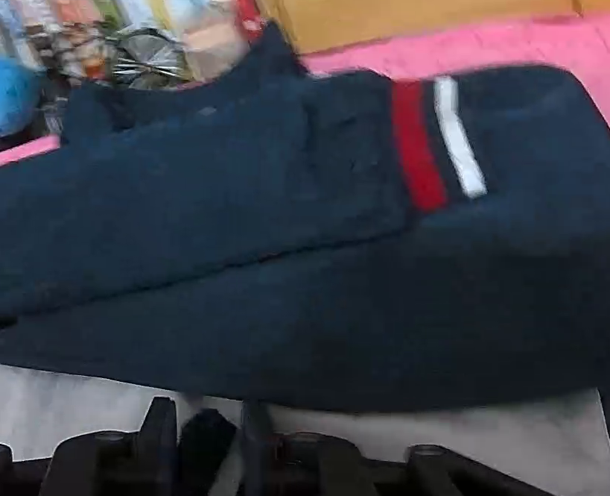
**Question:** Okay, pixel 332,250 versus pixel 605,50: which one's closer to the camera? Tell me briefly.
**Answer:** Between pixel 605,50 and pixel 332,250, the nearer to the camera turns out to be pixel 332,250.

**Question:** does the camera sit more than 10cm from pixel 232,192
Write 1 for yes and 0 for no.
**Answer:** 1

**Question:** Need to know the nearer one: pixel 24,30 or pixel 55,179. Tell me briefly.
**Answer:** Of the two, pixel 24,30 and pixel 55,179, the one nearest the camera is pixel 55,179.

**Question:** Tell me how far into the scene pixel 420,169 sits, measured from the camera. Tell me briefly.
**Answer:** Pixel 420,169 sits 22.8cm from the camera.

**Question:** Distance of pixel 40,303 from the lens? Tell me briefly.
**Answer:** Seen from the camera, pixel 40,303 lies at a depth of 21.2cm.

**Question:** Give the 3D distance separating pixel 420,169 and pixel 40,303. Tell me briefly.
**Answer:** A straight line from pixel 420,169 to pixel 40,303 would be 16.6cm long.

